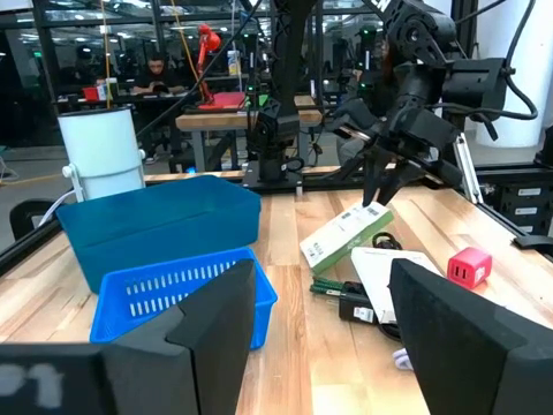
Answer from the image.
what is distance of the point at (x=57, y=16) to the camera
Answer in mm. 4106 mm
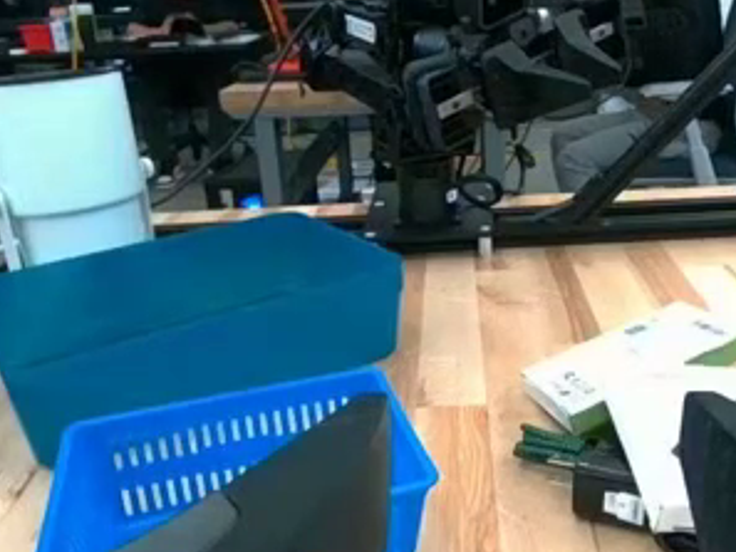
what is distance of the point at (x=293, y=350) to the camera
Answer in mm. 521 mm
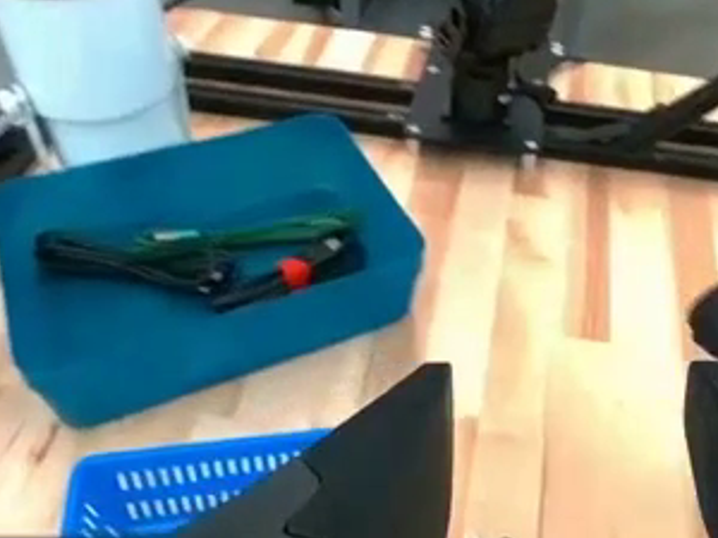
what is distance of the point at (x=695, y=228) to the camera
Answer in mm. 635 mm
